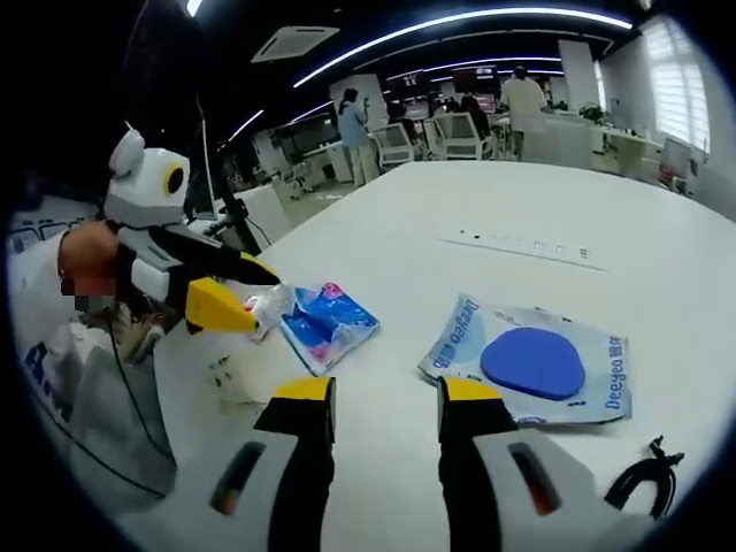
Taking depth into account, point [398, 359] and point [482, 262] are 0.20 m apart.
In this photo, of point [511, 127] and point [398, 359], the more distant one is point [511, 127].
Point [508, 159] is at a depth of 2.36 m.
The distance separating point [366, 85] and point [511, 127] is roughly 4.15 m.
